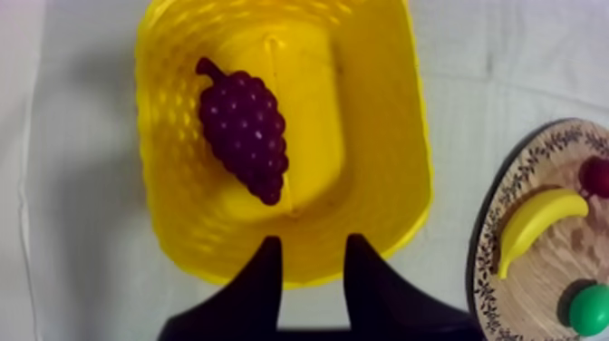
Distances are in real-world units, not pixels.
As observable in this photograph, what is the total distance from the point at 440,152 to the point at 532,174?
4.77 inches

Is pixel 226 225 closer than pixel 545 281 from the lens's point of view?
Yes

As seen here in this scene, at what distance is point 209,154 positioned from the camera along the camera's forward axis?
309 mm

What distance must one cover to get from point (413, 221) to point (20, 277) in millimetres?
469

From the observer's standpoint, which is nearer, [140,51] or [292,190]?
[140,51]

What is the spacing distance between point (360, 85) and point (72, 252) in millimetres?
361

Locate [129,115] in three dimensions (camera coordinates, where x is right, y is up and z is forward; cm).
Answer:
(-18.1, 5.9, 32.6)

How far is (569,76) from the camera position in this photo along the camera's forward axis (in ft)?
1.113

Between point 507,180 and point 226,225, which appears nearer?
point 226,225

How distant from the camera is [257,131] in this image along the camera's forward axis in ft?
0.926

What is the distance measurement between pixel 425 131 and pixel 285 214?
0.161 metres

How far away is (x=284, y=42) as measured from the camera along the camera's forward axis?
324 mm

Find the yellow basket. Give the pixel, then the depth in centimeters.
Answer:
(412, 136), 23.6 centimeters

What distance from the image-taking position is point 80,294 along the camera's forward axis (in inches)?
13.20

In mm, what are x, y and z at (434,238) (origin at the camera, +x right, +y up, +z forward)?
(136, -68, 345)

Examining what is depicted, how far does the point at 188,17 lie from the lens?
0.254m

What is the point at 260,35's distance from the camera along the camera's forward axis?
32.1 cm

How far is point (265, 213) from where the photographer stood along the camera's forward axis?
0.329m
